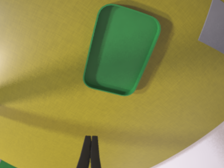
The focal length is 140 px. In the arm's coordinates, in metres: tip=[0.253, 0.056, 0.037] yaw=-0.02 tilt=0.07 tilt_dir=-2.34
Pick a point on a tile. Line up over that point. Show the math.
Tile: at (221, 27)
Where the gripper would land: (102, 65)
Offset right in the image ≈ 0.192 m
Offset up in the image ≈ 0.089 m
Image right, in the arm's axes = (cos(yaw), sin(yaw)) = (cos(-0.02), sin(-0.02)) = (1.000, -0.020)
Image up, in the arm's axes = (-sin(yaw), cos(yaw)) = (0.020, 1.000)
Move = offset right × image right + offset up × image up = 0.192 × (1.000, -0.020) + 0.089 × (0.020, 1.000) = (0.194, 0.085) m
Goal = tip + move = (0.253, 0.056) + (0.194, 0.085) = (0.447, 0.141) m
Length of the move = √(0.194² + 0.085²) = 0.212 m
Lined up to begin with (within 0.02 m)? 0.212 ≥ 0.02, so no
